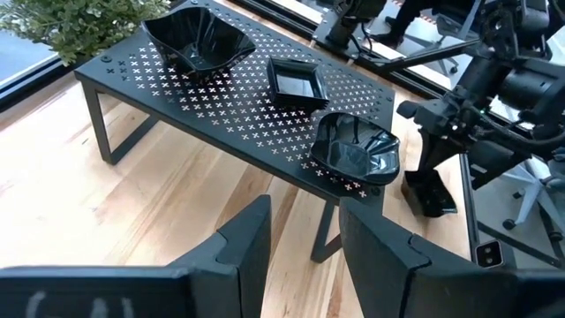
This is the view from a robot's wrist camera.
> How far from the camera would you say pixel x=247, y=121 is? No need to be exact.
12 in
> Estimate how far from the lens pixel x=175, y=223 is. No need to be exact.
14 in
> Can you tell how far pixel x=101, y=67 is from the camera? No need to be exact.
11 in
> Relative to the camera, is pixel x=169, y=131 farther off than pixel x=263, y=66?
Yep
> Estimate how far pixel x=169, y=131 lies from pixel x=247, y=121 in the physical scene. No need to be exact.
8 in
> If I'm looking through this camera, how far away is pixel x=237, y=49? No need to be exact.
13 in
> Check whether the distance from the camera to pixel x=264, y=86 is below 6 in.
Nope
